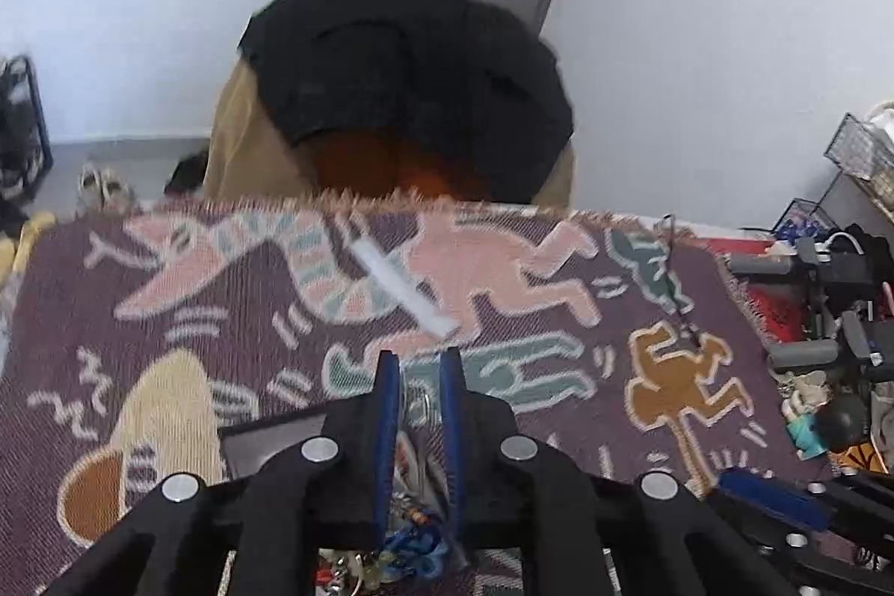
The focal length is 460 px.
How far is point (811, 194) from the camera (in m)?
0.694
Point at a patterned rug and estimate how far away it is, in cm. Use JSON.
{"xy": [164, 330], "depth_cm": 30.8}
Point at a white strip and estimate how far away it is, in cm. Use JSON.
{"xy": [371, 259], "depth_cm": 40.0}
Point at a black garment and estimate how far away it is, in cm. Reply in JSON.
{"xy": [438, 69], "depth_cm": 57.9}
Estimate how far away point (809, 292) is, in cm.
43.8
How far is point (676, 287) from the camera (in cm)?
48.7
